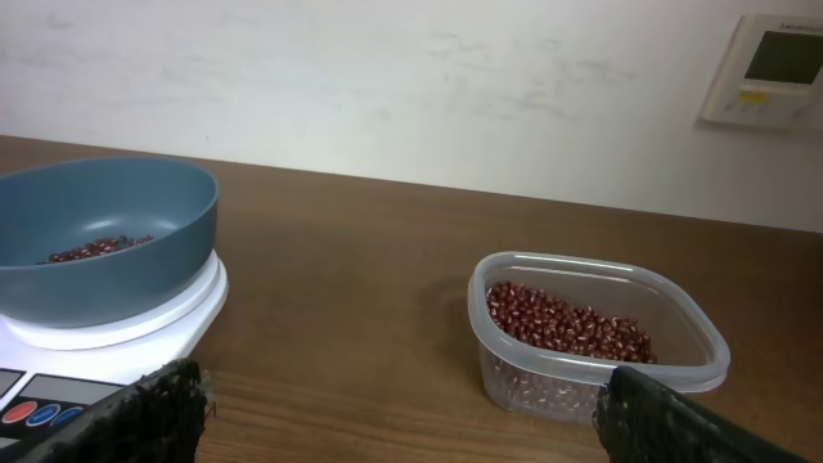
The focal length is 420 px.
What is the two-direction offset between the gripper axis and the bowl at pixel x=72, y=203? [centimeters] 28.3 cm to the left, 5.2 cm down
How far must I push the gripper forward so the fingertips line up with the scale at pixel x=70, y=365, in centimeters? About 13.3 cm
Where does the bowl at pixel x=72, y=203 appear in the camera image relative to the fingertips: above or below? Above
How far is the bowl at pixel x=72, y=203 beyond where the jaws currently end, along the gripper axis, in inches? About 9.9 in
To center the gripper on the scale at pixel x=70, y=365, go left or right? Left
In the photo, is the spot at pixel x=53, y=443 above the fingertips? No
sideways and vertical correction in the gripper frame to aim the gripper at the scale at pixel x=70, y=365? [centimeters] 21.9 cm to the left, 11.9 cm down
